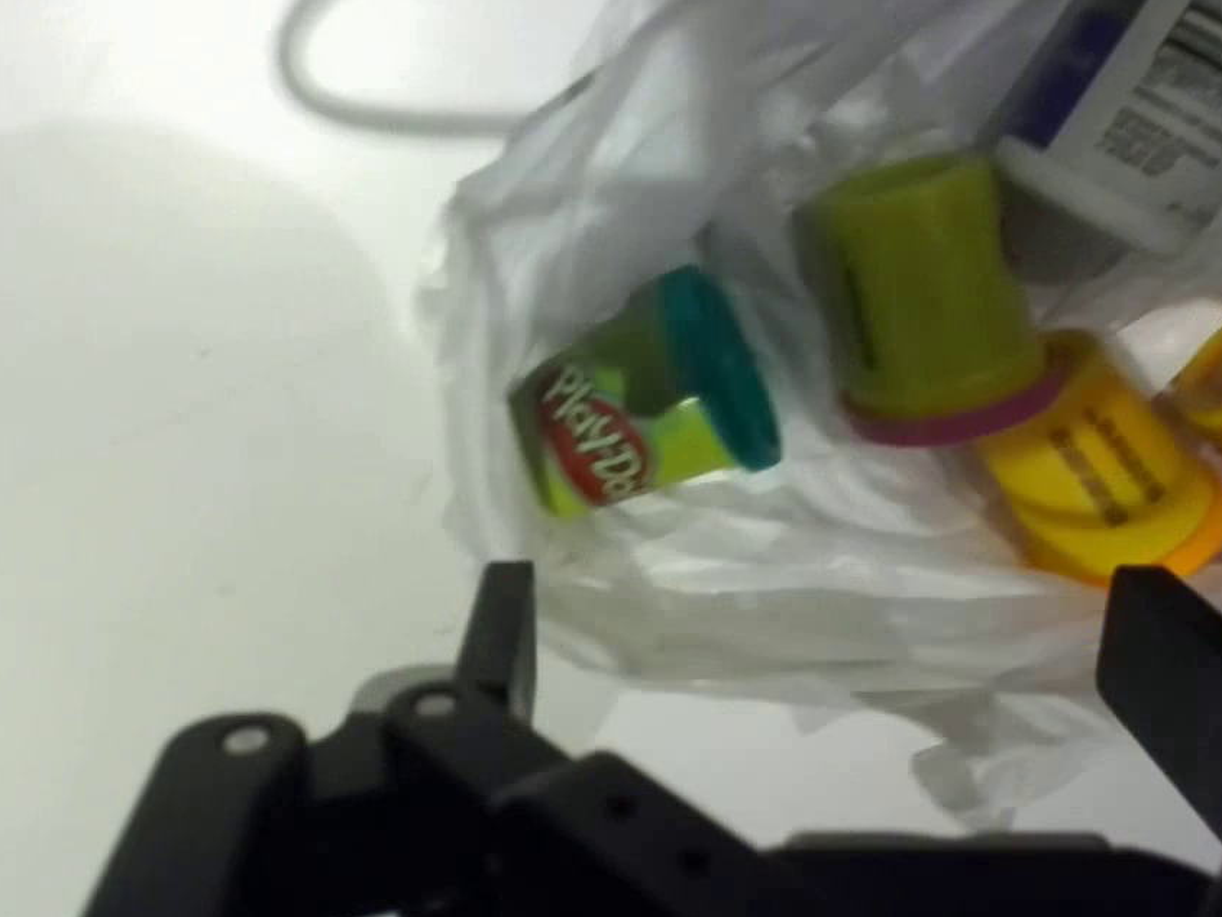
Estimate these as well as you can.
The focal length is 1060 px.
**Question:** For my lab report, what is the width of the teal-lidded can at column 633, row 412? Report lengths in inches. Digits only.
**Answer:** 1.6

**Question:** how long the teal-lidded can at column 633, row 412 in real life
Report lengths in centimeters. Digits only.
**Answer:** 5.7

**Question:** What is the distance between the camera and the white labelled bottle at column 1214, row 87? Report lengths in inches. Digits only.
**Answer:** 8.2

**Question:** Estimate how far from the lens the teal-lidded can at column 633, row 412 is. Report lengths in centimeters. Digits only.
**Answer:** 23.0

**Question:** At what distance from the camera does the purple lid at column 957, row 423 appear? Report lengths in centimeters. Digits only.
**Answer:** 22.7

